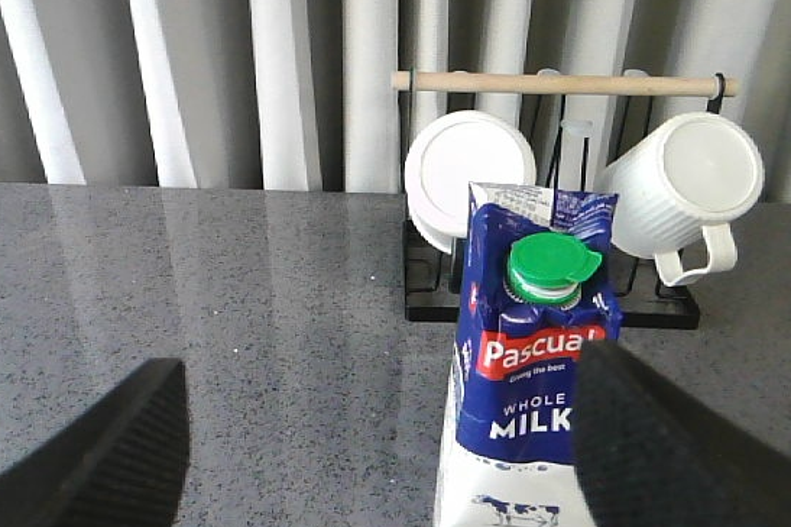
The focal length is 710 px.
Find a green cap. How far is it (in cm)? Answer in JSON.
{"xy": [550, 264], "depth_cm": 27.5}
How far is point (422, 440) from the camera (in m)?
0.446
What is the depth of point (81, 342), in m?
0.519
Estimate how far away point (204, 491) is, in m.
0.412
